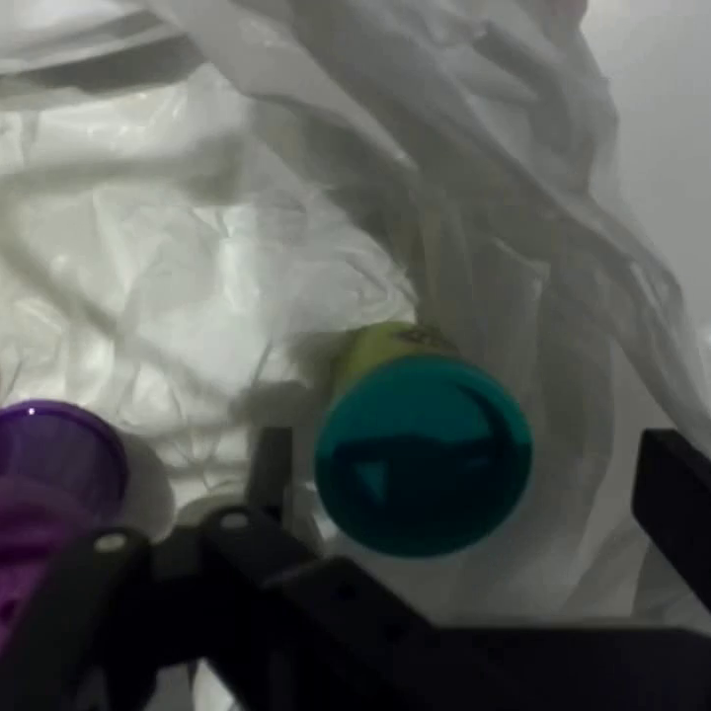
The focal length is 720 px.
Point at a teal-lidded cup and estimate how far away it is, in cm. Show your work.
Position in the image: (424, 454)
Opposite edges: (321, 420), (531, 471)
Span in the image = sqrt((531 - 321)**2 + (471 - 420)**2) = 216 px
Physical span ~ 5.0 cm
Depth = focal length * physical span / span in the image = 720 * 5.0 / 216 = 16.7 cm
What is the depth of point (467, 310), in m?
0.199
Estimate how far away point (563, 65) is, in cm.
13.5
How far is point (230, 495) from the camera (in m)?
0.222
